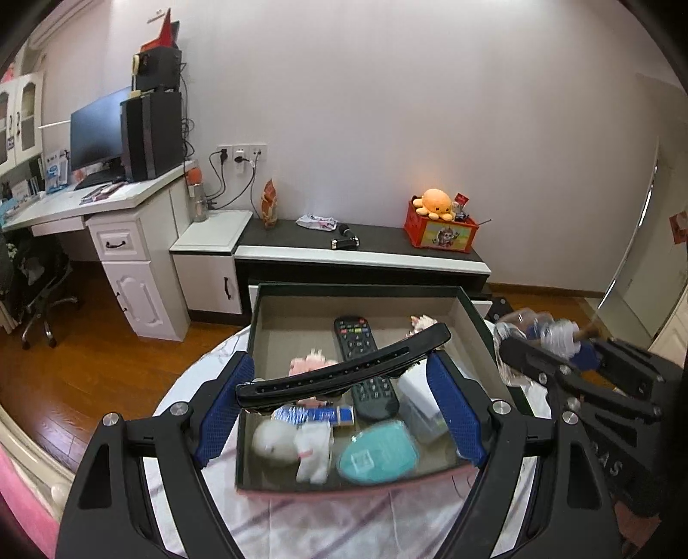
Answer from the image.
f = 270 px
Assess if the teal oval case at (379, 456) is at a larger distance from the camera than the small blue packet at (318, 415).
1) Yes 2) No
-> 2
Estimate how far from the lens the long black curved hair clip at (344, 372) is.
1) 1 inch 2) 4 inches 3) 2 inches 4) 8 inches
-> 2
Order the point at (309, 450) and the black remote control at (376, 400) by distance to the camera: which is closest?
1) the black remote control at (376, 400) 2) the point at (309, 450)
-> 2
